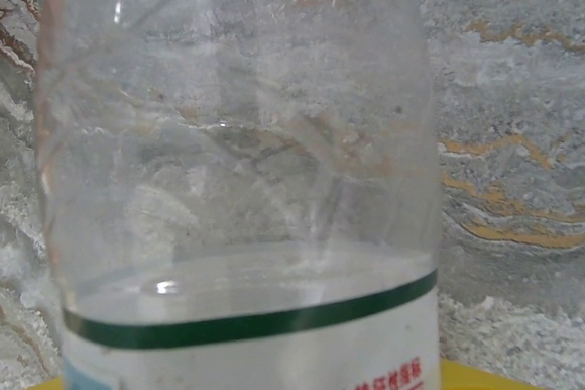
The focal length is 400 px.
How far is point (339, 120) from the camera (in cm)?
10.9
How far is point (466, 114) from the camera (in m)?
0.103
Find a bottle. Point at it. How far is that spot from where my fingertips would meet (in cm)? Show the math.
Where the fingertips would meet: pixel (275, 367), depth ≈ 9.3 cm
Bottle: pixel (236, 151), depth ≈ 11.4 cm
Ahead = object depth − fingertip depth = 11.4 − 9.3 = 2.1 cm
Right of the fingertips ≈ -1.1 cm
Down from the fingertips ≈ -5.5 cm
Straight-line distance = √(ahead² + right² + down²) = √(2.1² + (-1.1)² + (-5.5)²) = 6.0 cm
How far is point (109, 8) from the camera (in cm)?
12.5
